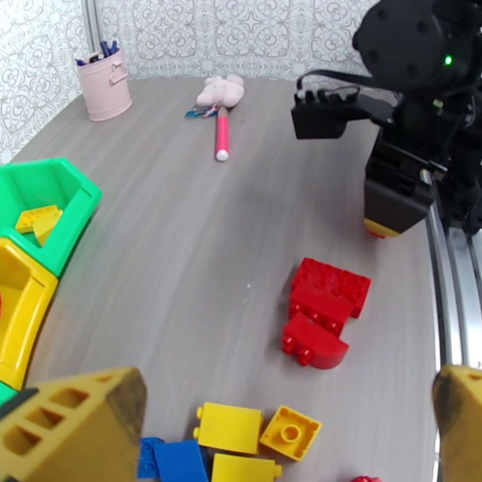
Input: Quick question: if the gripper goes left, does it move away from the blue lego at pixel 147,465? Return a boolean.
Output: False
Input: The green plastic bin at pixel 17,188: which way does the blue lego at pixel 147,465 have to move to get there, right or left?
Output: Left.
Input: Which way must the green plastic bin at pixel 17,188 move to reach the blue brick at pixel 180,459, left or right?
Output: Right.
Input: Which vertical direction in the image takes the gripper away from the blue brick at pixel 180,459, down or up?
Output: Up.
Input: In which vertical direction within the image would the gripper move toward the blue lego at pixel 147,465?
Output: Down.
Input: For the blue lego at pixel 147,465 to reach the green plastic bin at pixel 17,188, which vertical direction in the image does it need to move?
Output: Up.
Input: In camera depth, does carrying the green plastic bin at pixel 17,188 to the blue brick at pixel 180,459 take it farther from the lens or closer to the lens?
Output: Closer.
